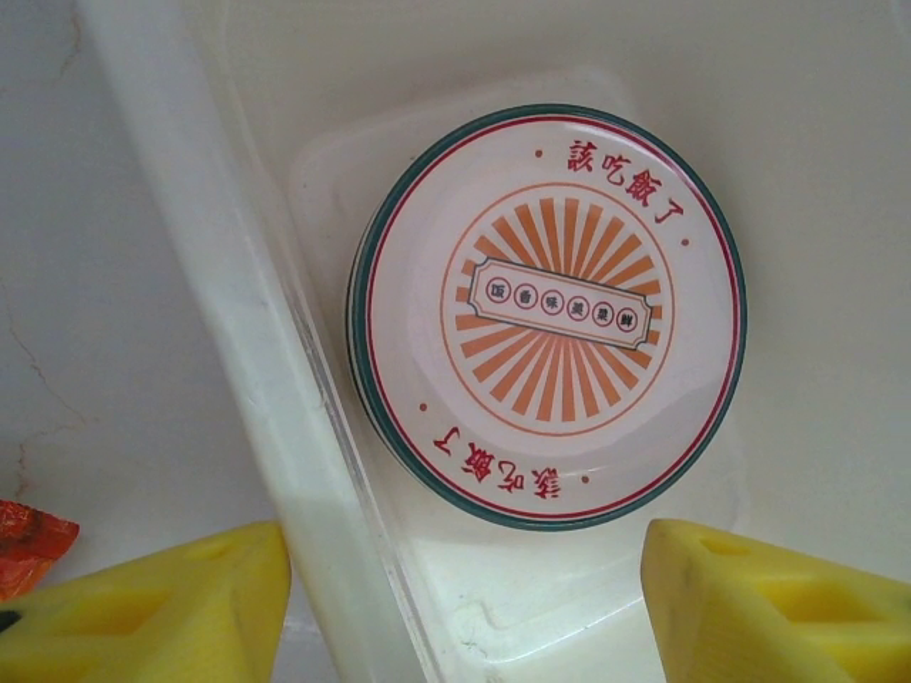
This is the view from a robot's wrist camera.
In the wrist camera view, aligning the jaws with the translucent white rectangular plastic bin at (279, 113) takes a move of 8 centimetres to the left and 6 centimetres up.
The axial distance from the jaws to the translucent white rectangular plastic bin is 20 centimetres.
